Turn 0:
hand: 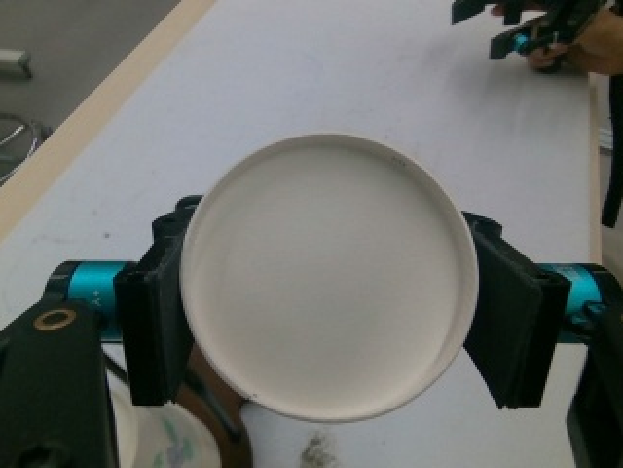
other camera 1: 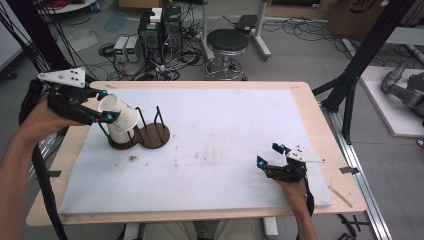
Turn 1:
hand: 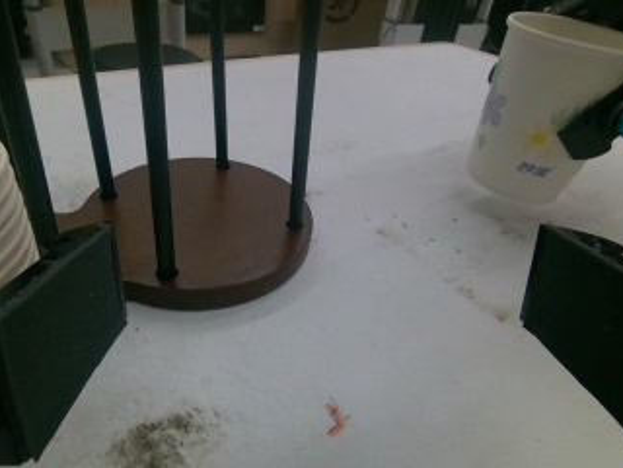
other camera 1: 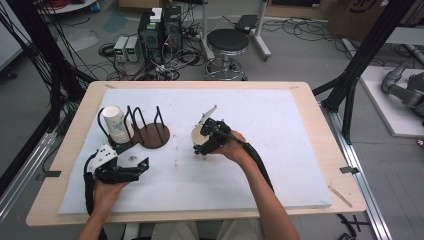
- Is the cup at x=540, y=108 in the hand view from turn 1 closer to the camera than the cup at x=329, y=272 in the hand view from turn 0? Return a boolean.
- False
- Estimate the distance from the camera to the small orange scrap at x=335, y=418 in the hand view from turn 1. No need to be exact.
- 14 centimeters.
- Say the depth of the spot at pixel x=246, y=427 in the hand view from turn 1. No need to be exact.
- 13 centimeters.
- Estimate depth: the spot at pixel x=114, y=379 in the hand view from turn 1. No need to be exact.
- 13 centimeters.
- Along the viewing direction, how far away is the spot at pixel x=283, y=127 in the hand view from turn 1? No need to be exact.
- 32 centimeters.
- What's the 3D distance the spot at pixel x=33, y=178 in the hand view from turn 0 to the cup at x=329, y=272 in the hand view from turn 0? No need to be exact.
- 48 centimeters.
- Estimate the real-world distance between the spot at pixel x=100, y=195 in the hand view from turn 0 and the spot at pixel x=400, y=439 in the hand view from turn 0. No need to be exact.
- 34 centimeters.
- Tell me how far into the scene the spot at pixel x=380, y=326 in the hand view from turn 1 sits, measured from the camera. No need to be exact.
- 17 centimeters.
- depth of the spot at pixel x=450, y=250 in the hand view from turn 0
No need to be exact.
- 9 centimeters.
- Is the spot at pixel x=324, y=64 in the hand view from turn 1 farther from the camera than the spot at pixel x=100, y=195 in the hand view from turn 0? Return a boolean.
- True
